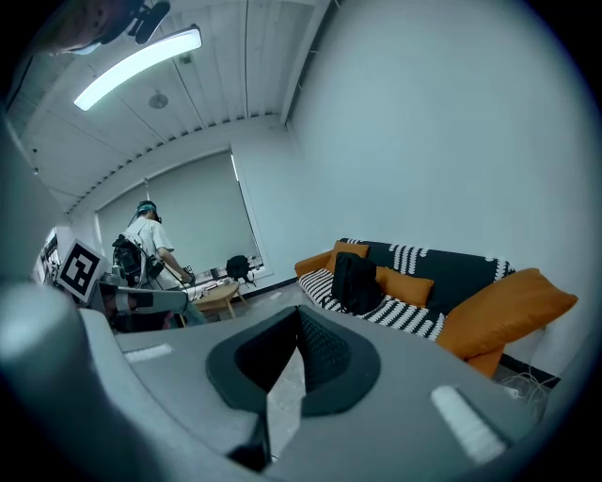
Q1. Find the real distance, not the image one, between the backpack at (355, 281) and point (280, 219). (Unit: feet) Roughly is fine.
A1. approximately 6 ft

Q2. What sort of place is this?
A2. An indoor room with plain pale walls

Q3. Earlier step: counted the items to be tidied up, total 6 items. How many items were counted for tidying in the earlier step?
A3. The earlier step counted 6 items to be tidied up.

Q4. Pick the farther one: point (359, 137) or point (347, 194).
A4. point (347, 194)

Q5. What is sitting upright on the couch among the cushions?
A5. A black backpack

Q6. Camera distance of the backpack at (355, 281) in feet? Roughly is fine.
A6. approximately 3 ft

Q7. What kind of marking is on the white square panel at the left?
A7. A black-and-white square code marker

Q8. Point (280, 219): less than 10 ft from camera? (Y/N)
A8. Y

